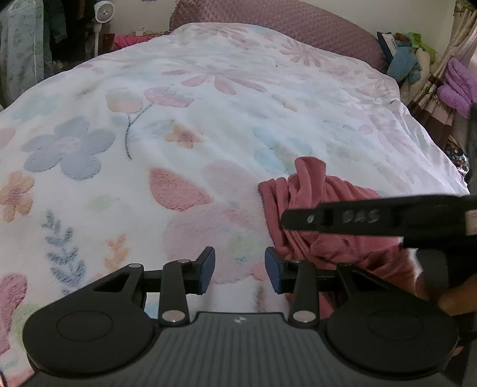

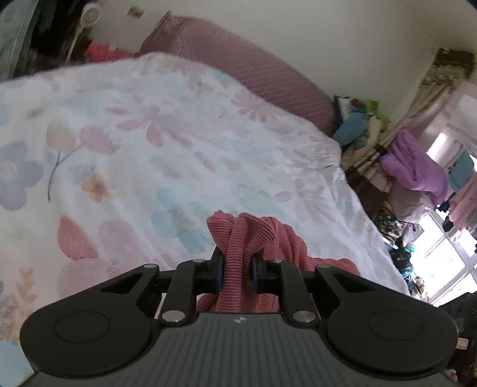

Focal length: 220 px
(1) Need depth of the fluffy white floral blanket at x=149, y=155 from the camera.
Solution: 20.3 inches, roughly.
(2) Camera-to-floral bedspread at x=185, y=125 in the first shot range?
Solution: Roughly 14.6 inches from the viewpoint.
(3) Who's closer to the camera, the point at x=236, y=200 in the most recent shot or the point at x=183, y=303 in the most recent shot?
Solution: Should be the point at x=183, y=303 in the most recent shot.
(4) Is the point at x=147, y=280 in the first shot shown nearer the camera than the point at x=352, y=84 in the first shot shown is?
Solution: Yes.
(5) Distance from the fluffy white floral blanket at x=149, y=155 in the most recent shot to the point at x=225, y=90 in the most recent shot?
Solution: The distance is about 42.2 inches.
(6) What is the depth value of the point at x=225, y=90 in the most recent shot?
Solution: About 54.2 inches from the camera.
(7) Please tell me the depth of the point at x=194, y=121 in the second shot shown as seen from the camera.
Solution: I'd say 33.4 inches.
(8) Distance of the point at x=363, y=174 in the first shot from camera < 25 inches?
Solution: Yes.
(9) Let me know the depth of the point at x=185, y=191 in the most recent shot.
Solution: Roughly 19.4 inches from the viewpoint.
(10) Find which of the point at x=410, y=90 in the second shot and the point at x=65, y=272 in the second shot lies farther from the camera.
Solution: I'd go with the point at x=410, y=90 in the second shot.
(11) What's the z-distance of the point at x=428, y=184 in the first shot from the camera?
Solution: About 19.0 inches.
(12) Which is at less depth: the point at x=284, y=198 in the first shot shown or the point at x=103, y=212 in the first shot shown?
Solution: The point at x=103, y=212 in the first shot shown is the nearer one.
